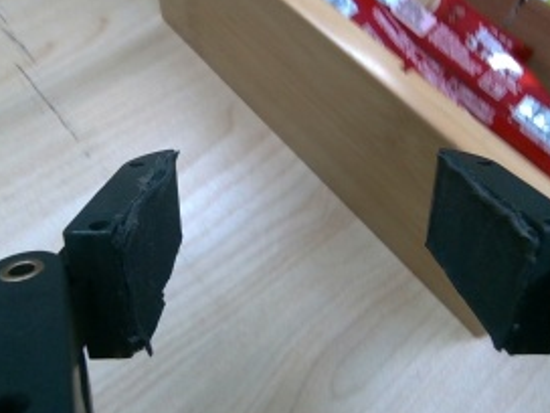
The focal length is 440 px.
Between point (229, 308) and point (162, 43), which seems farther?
point (162, 43)

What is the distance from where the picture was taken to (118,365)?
0.161 meters

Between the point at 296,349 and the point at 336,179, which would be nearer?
the point at 296,349

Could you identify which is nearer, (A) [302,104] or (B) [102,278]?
(B) [102,278]

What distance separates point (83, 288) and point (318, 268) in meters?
0.120

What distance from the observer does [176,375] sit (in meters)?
0.160

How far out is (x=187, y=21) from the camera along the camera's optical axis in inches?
8.75

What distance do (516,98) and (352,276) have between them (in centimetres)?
9.2

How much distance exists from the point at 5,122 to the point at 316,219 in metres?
0.154

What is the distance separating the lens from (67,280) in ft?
0.235

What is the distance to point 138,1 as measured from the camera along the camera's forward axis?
0.829 feet

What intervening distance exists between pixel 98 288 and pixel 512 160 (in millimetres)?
103

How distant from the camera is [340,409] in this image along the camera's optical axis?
15.8 cm

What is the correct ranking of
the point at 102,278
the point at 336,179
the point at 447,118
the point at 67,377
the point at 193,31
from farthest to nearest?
the point at 193,31
the point at 336,179
the point at 447,118
the point at 102,278
the point at 67,377

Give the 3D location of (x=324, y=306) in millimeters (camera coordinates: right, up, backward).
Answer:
(20, -40, -175)

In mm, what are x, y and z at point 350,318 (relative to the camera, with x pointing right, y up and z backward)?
(30, -44, -174)

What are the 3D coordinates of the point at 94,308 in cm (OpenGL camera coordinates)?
(-3.1, -1.7, -7.6)

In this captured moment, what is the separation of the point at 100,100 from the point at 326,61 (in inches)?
4.85

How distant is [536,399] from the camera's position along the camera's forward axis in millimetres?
165

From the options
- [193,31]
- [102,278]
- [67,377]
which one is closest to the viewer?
[67,377]

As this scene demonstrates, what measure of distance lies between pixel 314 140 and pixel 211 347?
9.3 centimetres

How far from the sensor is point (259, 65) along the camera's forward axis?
0.189 meters

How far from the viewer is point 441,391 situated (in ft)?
0.537
